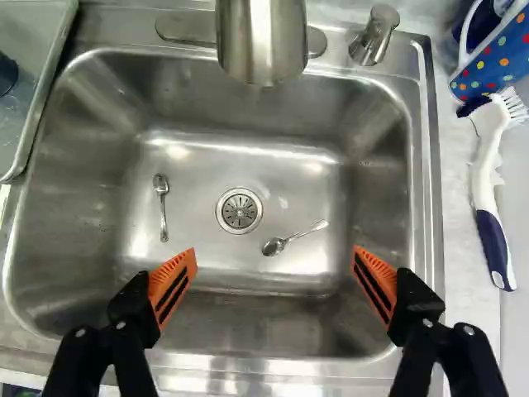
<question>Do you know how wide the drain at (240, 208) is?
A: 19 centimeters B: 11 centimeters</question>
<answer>B: 11 centimeters</answer>
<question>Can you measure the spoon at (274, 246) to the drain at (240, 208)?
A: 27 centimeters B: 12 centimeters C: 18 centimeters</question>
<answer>B: 12 centimeters</answer>
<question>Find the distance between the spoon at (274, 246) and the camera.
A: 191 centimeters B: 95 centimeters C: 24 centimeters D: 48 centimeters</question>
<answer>D: 48 centimeters</answer>
